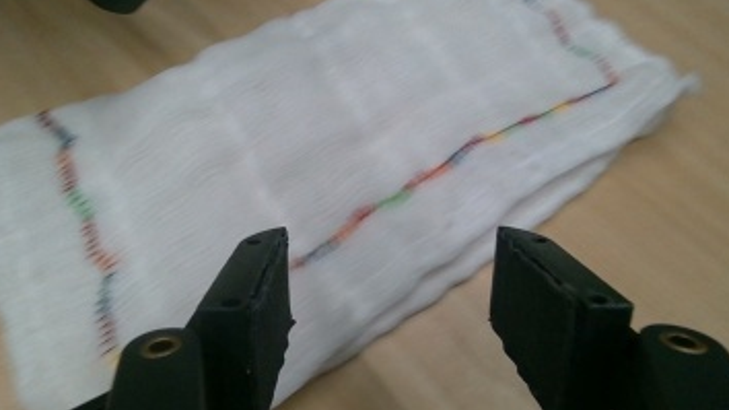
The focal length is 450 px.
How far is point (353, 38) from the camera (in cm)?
19.2
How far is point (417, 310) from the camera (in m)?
0.155
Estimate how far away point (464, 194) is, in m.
0.174
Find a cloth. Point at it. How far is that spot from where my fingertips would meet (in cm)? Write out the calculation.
Where the fingertips would meet: at (388, 254), depth ≈ 11.2 cm
Cloth: at (330, 137), depth ≈ 16.9 cm
Forward = object depth − fingertip depth = 16.9 − 11.2 = 5.7 cm
Right of the fingertips ≈ -1.7 cm
Down from the fingertips ≈ -4.1 cm
Total distance = √(forward² + right² + down²) = √(5.7² + (-1.7)² + (-4.1)²) = 7.2 cm
